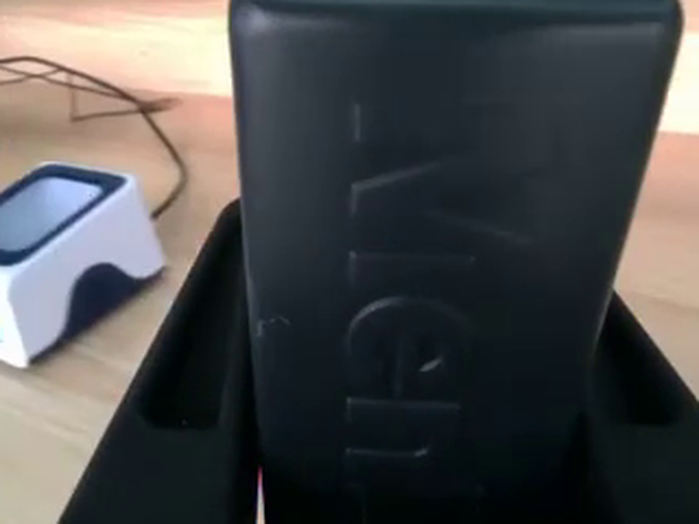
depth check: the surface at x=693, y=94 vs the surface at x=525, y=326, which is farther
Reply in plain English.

Looking at the surface at x=693, y=94 and the surface at x=525, y=326, the one further back is the surface at x=693, y=94.

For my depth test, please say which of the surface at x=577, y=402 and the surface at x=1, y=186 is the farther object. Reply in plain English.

Comparing the surface at x=1, y=186 and the surface at x=577, y=402, the more distant object is the surface at x=1, y=186.

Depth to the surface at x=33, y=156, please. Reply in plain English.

The camera is separated from the surface at x=33, y=156 by 680 millimeters.

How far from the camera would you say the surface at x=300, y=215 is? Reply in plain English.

The distance from the camera to the surface at x=300, y=215 is 64 millimeters.

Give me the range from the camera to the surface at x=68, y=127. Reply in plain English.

The range from the camera to the surface at x=68, y=127 is 742 millimeters.

